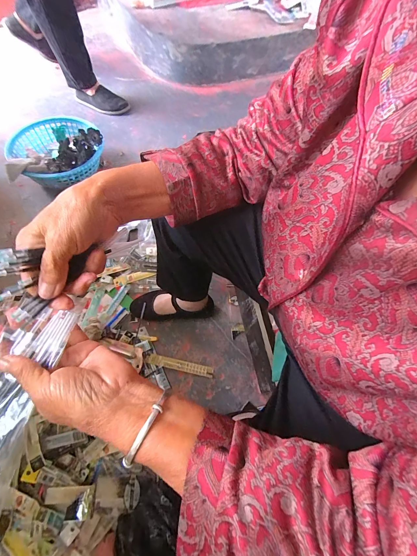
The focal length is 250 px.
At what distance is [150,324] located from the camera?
71.0 centimetres

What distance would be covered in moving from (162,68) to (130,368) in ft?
5.09

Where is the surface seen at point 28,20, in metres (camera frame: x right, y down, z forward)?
(-0.800, -1.145, 1.020)

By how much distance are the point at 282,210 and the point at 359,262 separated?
0.309 feet

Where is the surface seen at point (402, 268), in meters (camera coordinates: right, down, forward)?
(0.103, -0.006, 0.144)

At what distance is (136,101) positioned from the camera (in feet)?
3.82

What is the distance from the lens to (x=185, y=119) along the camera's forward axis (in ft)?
3.73

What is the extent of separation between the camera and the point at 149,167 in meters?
0.26

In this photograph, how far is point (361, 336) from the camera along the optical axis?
18.7 cm

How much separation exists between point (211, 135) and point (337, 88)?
0.16 meters

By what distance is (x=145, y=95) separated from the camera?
1.21 m

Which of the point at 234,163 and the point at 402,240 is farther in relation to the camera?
the point at 234,163

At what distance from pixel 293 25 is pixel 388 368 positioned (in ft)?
5.87

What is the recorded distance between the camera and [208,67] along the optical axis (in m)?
1.22

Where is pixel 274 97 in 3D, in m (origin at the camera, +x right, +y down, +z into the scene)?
(0.062, -0.174, 0.242)

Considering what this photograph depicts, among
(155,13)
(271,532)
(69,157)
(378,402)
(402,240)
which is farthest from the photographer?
(155,13)

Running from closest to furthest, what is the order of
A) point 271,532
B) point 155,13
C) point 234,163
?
1. point 271,532
2. point 234,163
3. point 155,13

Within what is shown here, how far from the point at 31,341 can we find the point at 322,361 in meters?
0.26

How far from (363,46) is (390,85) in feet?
0.16

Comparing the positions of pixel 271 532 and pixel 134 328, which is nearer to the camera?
pixel 271 532

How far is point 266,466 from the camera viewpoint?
185 mm

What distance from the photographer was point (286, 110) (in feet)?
0.76

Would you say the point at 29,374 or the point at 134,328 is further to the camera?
the point at 134,328
